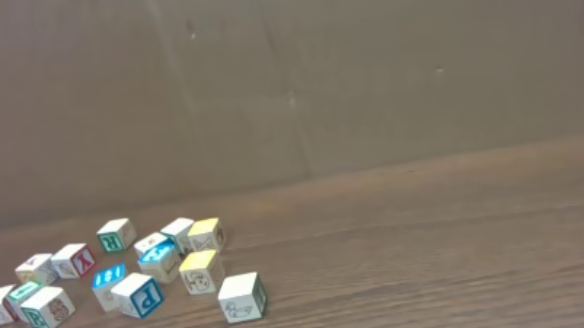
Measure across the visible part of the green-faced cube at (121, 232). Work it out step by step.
Real size: about 4.2 cm
Edges: (101, 243), (133, 227)
Apparent size = sqrt((133 - 101)^2 + (243 - 227)^2) = 36 px
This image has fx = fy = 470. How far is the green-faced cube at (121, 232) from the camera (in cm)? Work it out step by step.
Depth = focal length * real size / apparent size = 470 * 4.2 / 36 = 54.8 cm
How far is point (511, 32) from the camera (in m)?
0.553
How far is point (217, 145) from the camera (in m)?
0.665
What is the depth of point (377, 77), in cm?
59.4
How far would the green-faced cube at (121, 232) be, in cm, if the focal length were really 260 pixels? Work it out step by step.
Depth = focal length * real size / apparent size = 260 * 4.2 / 36 = 30.3 cm
